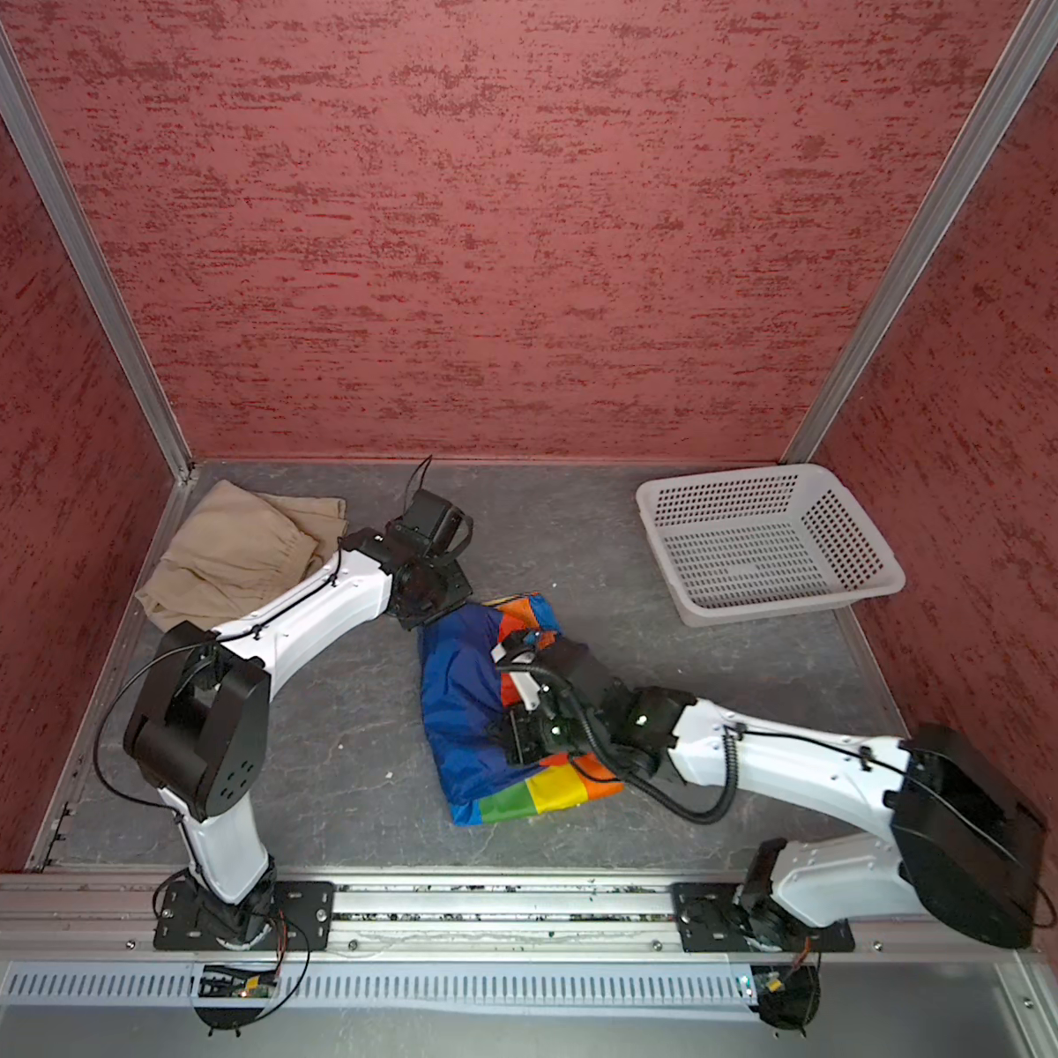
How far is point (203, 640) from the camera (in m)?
0.491
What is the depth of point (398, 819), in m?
0.826
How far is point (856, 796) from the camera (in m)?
0.461
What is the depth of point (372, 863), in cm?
79.5
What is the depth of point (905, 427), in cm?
97.0
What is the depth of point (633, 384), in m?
1.134
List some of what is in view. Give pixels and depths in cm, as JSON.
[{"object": "white slotted cable duct", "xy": [729, 982], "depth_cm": 71.8}]
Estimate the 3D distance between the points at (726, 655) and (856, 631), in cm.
27.5
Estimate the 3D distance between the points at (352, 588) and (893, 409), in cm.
91.7
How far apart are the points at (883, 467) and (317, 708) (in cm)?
96.3
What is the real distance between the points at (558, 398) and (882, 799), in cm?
82.7
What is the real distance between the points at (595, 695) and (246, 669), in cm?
33.8
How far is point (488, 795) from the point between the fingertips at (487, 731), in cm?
7.9
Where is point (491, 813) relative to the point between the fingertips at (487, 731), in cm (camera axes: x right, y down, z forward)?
0.5, 9.7, -1.6
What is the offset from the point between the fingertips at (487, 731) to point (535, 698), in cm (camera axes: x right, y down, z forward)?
5.4, -6.0, -6.6
